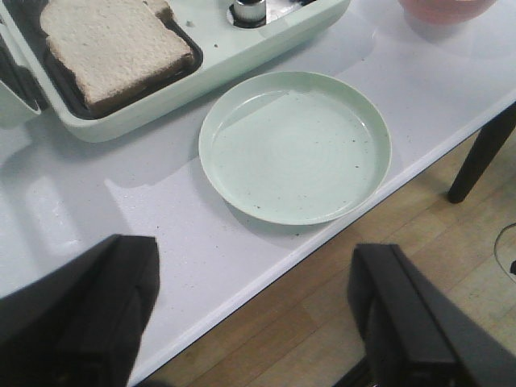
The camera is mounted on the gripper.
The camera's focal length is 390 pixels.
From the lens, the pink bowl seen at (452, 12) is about 0.447 meters away.
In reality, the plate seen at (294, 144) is 0.183 meters wide.
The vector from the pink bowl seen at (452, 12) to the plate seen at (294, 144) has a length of 0.241 meters.
